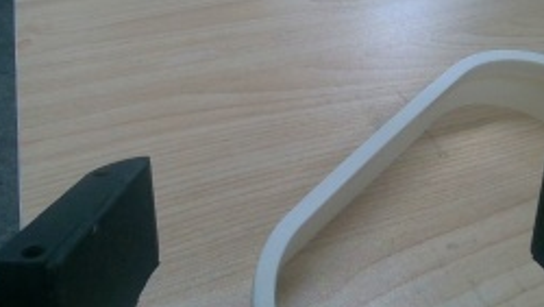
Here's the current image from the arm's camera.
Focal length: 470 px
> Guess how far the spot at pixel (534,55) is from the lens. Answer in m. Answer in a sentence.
I'd say 0.197 meters.
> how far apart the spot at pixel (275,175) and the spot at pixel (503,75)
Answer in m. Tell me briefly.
Straight line: 0.113 meters.
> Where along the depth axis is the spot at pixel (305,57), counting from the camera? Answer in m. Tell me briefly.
Depth: 0.244 meters.
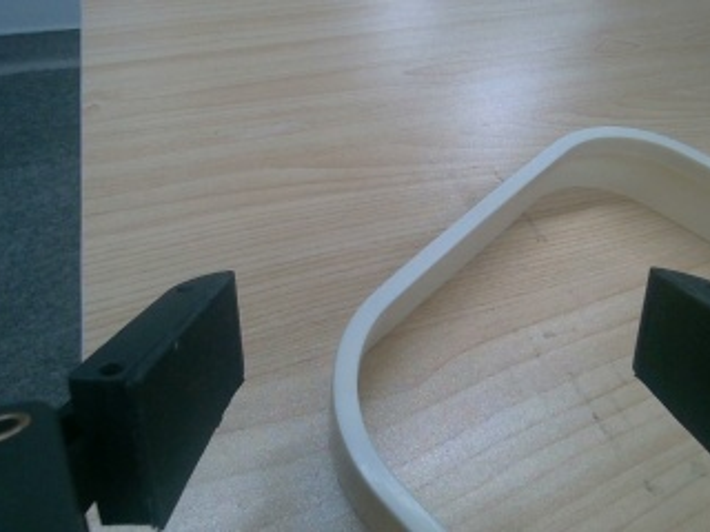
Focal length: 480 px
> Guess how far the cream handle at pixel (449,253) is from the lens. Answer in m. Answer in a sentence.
I'd say 0.151 meters.
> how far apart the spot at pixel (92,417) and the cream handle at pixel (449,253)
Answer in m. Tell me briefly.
Straight line: 0.110 meters.
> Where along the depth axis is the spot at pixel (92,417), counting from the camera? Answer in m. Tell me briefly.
Depth: 0.064 meters.
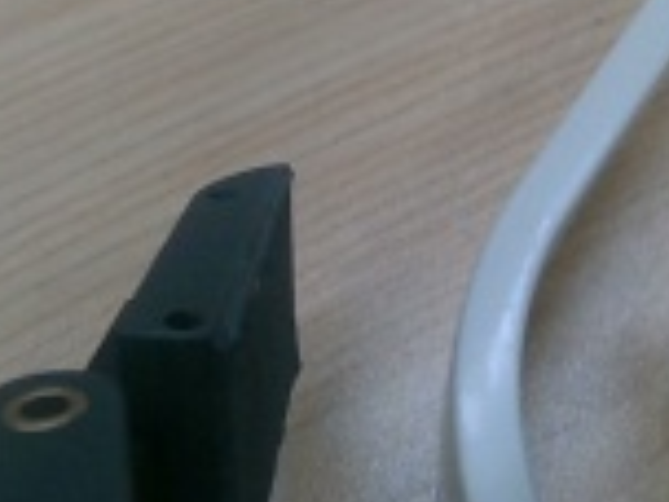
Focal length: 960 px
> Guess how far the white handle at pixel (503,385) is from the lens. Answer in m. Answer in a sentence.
I'd say 0.086 meters.
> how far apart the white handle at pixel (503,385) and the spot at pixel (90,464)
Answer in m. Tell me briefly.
Straight line: 0.038 meters.
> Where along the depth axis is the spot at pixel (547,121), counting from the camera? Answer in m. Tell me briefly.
Depth: 0.135 meters.
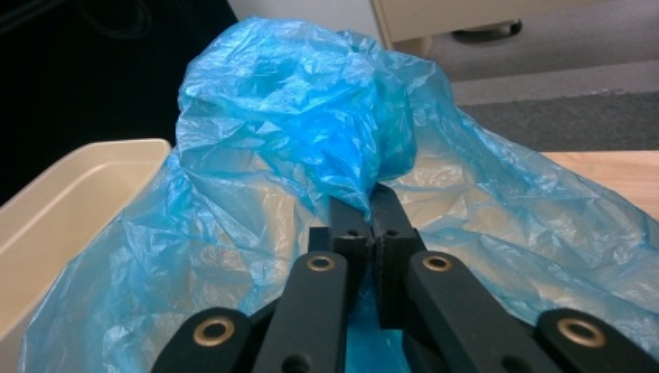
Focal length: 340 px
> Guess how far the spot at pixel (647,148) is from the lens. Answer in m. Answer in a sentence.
I'd say 1.042 meters.
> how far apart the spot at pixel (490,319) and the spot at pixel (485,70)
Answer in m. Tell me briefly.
Straight line: 1.827 meters.
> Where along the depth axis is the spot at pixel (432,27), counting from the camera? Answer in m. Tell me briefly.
Depth: 1.412 meters.
